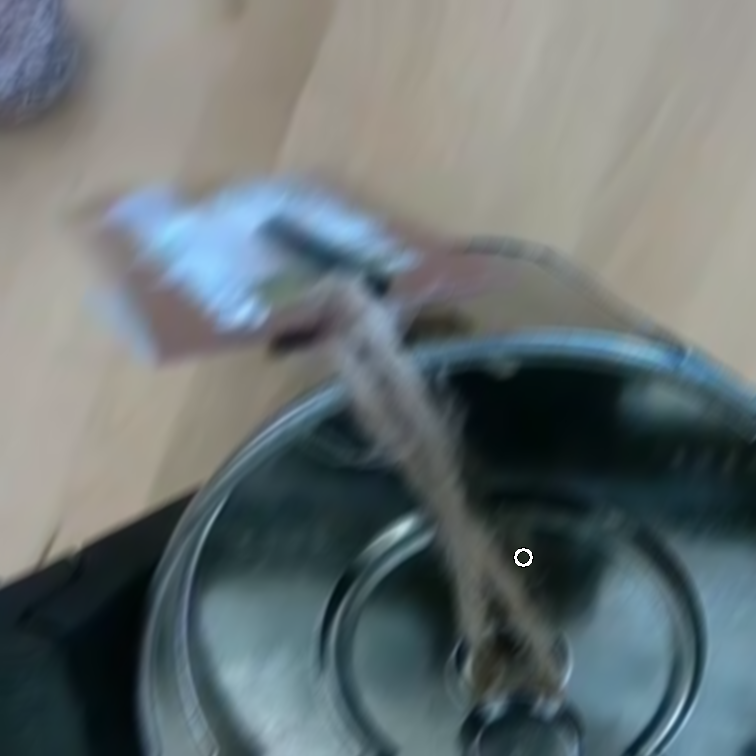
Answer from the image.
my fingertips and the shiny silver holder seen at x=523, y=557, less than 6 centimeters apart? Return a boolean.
True
